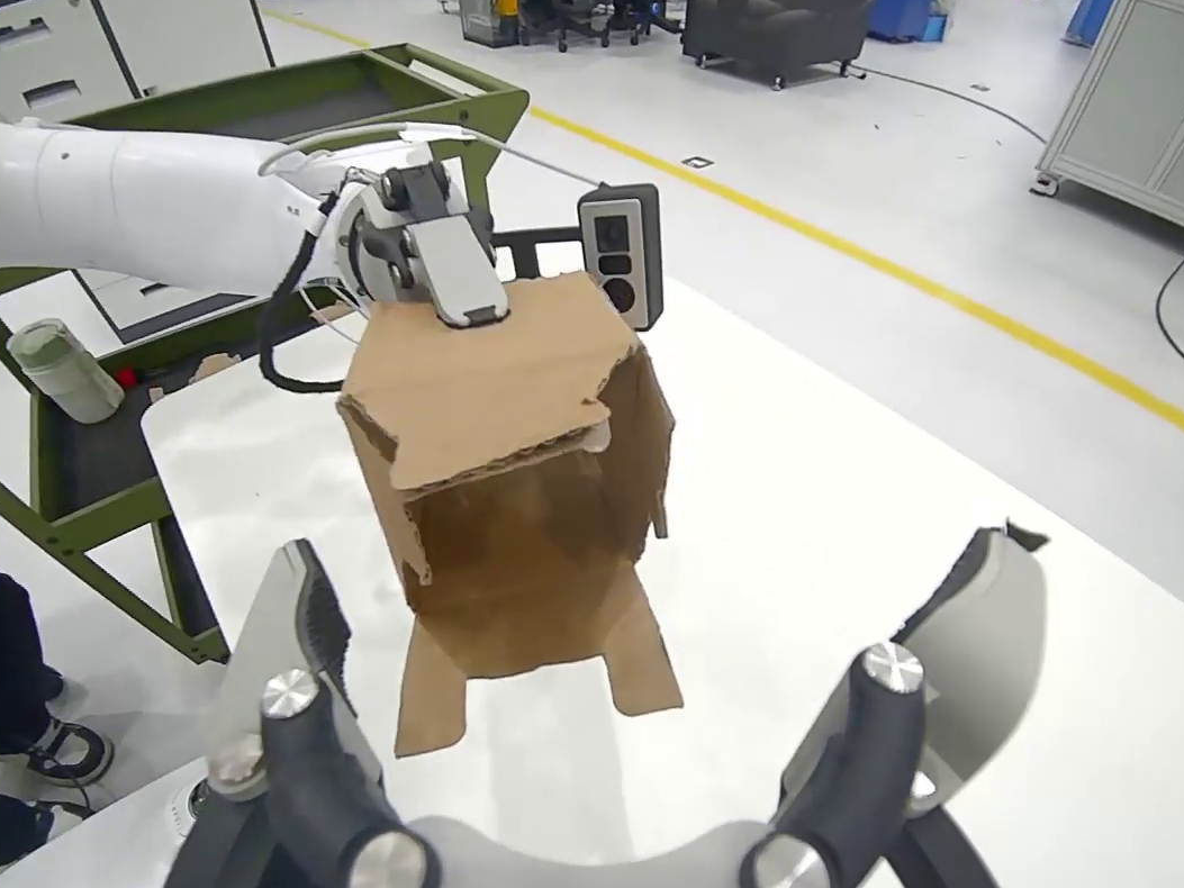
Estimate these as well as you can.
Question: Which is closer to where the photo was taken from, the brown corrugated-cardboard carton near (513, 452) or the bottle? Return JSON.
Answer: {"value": "brown corrugated-cardboard carton"}

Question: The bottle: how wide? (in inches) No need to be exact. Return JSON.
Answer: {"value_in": 3}

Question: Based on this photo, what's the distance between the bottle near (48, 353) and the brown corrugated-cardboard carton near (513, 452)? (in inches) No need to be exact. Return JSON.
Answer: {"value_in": 35}

